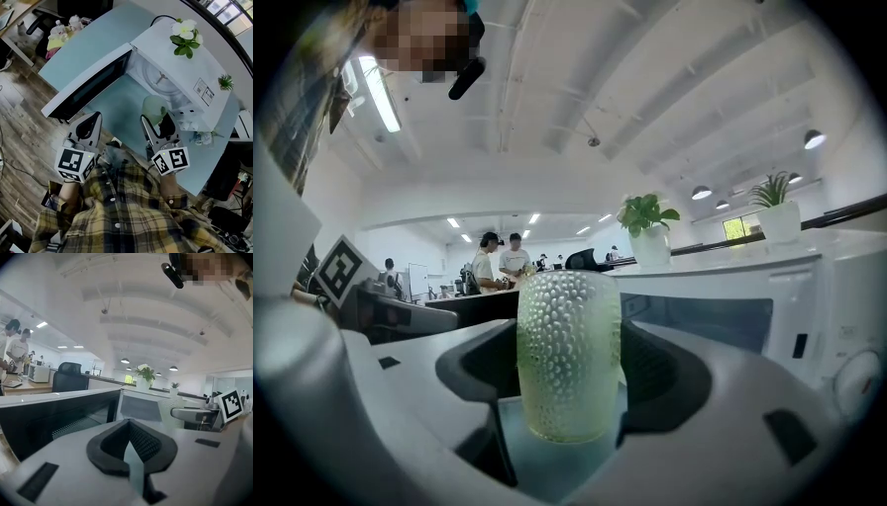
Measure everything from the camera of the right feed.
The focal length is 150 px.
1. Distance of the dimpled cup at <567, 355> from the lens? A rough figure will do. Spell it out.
Seven centimetres
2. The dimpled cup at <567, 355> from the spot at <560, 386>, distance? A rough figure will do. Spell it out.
Two centimetres
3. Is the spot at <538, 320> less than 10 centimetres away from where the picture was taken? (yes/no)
Yes
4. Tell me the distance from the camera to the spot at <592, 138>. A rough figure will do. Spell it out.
Two hundred two centimetres
